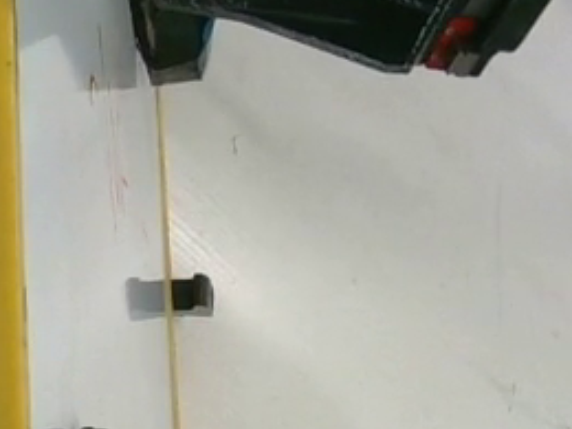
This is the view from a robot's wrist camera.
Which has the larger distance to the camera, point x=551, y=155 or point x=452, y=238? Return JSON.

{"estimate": "point x=551, y=155"}

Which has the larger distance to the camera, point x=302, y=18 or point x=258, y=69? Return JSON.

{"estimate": "point x=258, y=69"}

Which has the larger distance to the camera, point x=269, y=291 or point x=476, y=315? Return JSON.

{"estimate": "point x=476, y=315"}

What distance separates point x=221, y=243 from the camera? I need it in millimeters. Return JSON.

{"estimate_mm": 433}

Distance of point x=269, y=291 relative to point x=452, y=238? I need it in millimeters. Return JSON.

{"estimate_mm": 131}

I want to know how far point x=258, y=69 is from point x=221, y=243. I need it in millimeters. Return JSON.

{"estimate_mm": 98}

